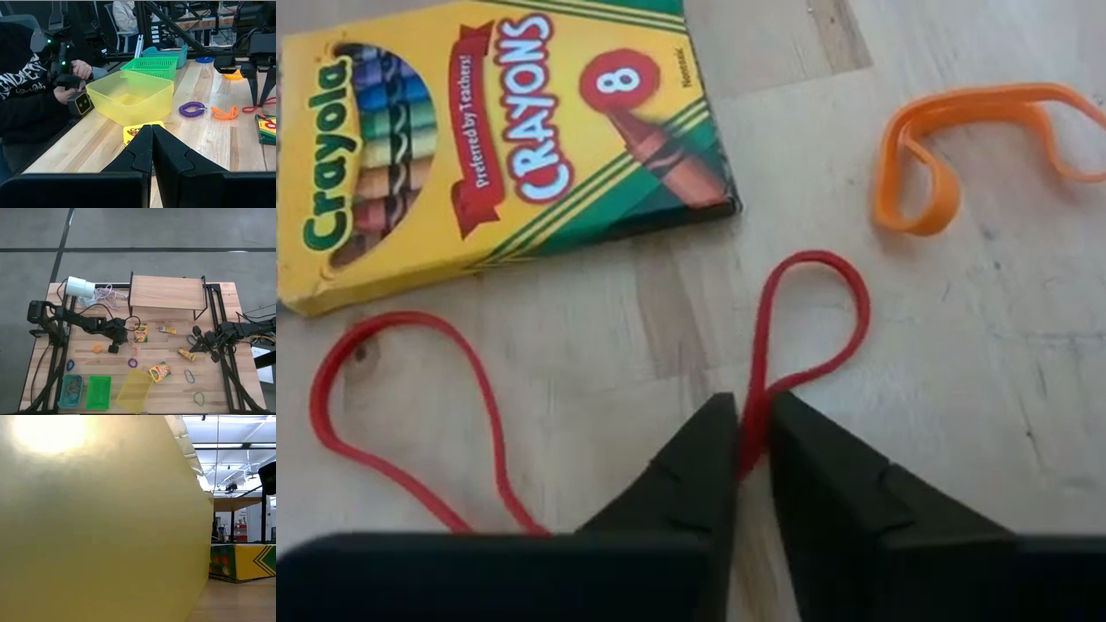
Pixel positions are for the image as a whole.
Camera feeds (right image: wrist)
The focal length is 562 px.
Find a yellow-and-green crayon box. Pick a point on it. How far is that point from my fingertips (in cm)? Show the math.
Where the fingertips would meet: at (754, 414), depth ≈ 11.0 cm
Yellow-and-green crayon box: at (473, 140), depth ≈ 12.2 cm
Forward = object depth - fingertip depth = 12.2 - 11.0 = 1.2 cm
Right of the fingertips ≈ -6.0 cm
Down from the fingertips ≈ -5.8 cm
Total distance = √(forward² + right² + down²) = √(1.2² + (-6.0)² + (-5.8)²) = 8.4 cm
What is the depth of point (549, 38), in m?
0.129
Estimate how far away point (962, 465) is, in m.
0.109
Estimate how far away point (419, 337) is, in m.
0.122
